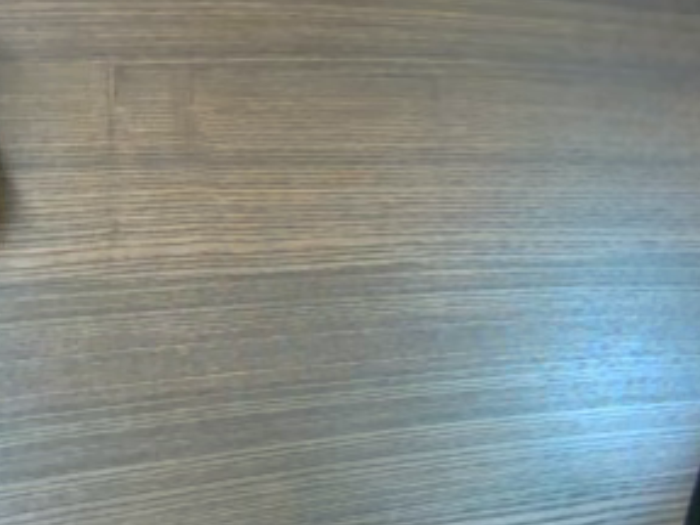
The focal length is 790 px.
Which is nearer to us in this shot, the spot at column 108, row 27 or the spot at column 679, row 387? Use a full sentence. When the spot at column 108, row 27 and the spot at column 679, row 387 are compared by distance to the camera, the closer is the spot at column 108, row 27.
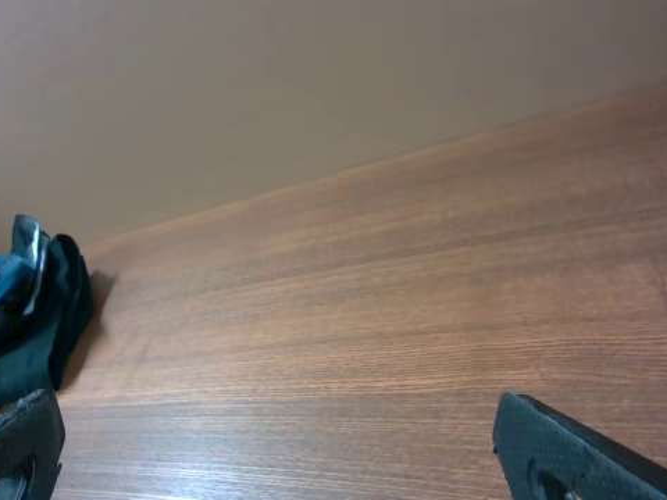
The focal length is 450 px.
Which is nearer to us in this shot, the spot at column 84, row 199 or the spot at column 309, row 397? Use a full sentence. When the spot at column 84, row 199 and the spot at column 309, row 397 are compared by distance to the camera, the closer is the spot at column 309, row 397.
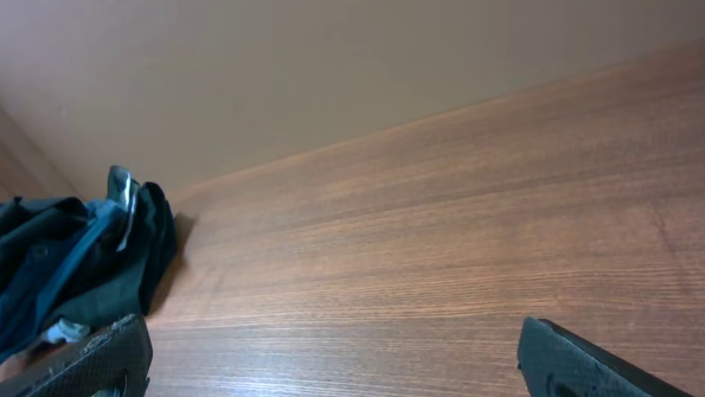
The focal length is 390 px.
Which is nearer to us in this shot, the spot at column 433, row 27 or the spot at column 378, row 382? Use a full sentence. When the spot at column 433, row 27 and the spot at column 378, row 382 are compared by distance to the camera, the closer is the spot at column 378, row 382.
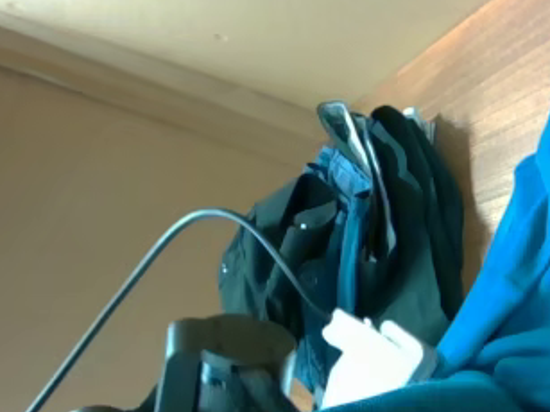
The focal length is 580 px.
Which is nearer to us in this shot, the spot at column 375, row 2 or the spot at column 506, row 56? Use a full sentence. When the spot at column 375, row 2 and the spot at column 506, row 56 are compared by distance to the camera, the closer is the spot at column 506, row 56.
